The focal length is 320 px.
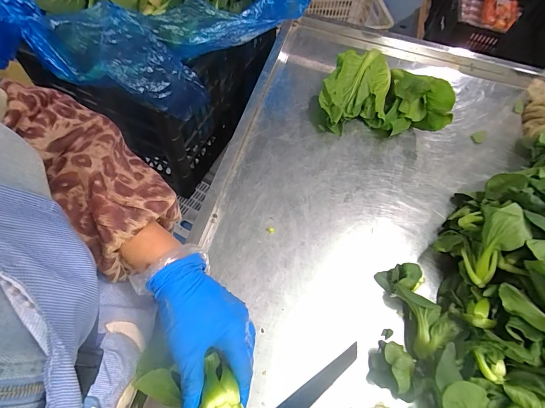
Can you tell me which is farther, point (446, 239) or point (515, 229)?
point (446, 239)

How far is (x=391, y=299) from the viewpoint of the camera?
0.443m

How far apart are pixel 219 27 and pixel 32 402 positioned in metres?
0.486

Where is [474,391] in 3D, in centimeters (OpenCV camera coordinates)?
(21.2, 19.8, 34.1)

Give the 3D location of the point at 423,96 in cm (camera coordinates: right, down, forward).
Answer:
(25.2, -17.8, 54.0)

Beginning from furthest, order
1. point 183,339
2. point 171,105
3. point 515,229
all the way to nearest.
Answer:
point 171,105
point 515,229
point 183,339

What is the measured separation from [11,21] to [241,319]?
49.7 cm

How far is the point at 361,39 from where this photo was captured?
684 mm

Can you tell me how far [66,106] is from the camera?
0.320 metres

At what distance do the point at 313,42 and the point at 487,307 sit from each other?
595 mm

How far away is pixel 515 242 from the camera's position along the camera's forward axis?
37.3 centimetres

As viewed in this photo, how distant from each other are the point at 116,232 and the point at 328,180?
341 mm

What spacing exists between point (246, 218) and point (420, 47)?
51.9cm

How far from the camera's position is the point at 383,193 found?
521 mm

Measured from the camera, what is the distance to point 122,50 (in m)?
0.435

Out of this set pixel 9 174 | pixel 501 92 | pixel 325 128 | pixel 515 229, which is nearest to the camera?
pixel 9 174

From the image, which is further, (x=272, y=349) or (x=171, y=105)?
(x=171, y=105)

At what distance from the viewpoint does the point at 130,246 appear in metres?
0.293

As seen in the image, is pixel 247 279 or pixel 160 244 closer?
pixel 160 244

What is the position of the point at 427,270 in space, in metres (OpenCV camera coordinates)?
(0.221, 0.095, 0.462)

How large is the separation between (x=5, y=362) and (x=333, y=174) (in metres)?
0.455

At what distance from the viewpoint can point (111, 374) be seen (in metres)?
0.291

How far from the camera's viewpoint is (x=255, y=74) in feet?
2.652
